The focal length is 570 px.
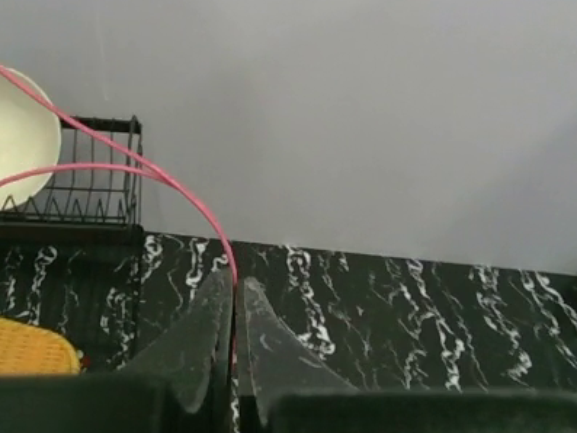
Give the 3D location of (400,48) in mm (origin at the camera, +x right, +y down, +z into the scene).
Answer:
(143, -217, 743)

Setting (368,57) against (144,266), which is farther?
(144,266)

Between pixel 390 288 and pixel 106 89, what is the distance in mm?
539

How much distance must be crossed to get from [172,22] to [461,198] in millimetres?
533

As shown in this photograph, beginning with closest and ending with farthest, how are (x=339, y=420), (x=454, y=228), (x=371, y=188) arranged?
(x=339, y=420) → (x=371, y=188) → (x=454, y=228)

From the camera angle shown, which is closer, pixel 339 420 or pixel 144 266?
pixel 339 420

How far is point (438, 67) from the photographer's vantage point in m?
0.769

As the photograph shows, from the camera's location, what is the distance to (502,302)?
985 mm

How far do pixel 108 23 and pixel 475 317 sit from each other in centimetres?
70.8

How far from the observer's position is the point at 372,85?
30.47 inches

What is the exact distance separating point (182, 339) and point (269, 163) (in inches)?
29.47

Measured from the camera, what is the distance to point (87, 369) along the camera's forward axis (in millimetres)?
684

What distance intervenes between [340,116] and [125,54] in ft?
0.992

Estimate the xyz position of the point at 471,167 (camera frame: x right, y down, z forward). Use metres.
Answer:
(0.281, -0.075, 0.895)

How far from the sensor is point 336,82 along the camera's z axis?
0.763 metres

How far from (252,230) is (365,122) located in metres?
0.254

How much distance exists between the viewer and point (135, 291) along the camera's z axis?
79.7cm

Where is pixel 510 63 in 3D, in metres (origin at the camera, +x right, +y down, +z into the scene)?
(0.297, -0.206, 0.780)

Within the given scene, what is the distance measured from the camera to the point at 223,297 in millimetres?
121

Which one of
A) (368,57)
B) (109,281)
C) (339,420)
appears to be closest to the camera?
(339,420)

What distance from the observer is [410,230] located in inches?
38.15

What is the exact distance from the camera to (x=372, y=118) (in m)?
0.810

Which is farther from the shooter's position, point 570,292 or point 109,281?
point 570,292
